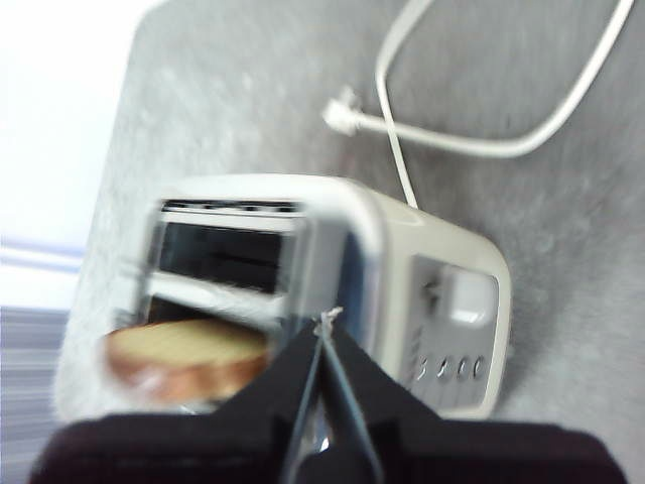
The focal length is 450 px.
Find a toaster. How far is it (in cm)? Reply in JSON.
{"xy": [263, 251], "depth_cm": 29.7}
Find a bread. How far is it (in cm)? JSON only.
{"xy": [175, 362], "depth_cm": 23.3}
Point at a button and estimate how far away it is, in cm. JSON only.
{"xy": [478, 368], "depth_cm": 28.7}
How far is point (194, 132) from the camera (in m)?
0.702
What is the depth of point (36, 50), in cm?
101.0
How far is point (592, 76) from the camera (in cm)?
33.2
